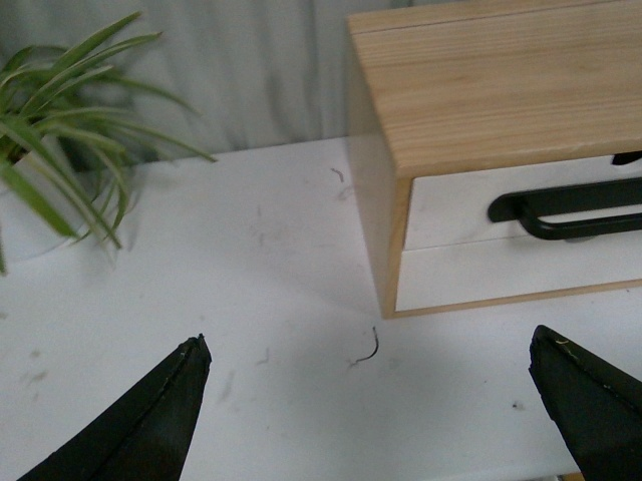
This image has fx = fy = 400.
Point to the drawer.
<451, 205>
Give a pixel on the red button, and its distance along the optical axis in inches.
No red button in this image.
